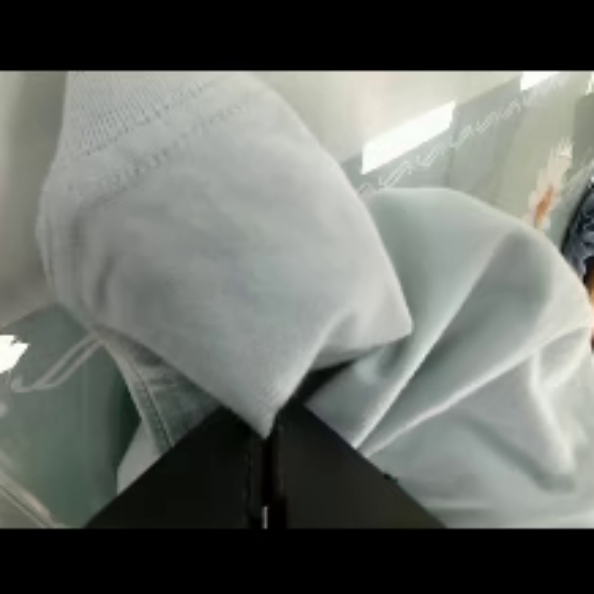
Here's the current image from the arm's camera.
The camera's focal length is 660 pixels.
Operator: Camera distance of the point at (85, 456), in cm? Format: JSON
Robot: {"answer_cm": 19.3}
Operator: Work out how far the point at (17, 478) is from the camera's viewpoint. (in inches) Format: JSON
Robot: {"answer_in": 6.8}
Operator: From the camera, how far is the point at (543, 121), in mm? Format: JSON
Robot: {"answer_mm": 451}
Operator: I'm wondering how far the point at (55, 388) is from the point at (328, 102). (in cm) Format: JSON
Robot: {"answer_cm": 13.2}
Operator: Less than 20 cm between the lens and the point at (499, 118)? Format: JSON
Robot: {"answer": false}
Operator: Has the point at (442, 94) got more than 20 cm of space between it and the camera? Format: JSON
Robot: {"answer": true}
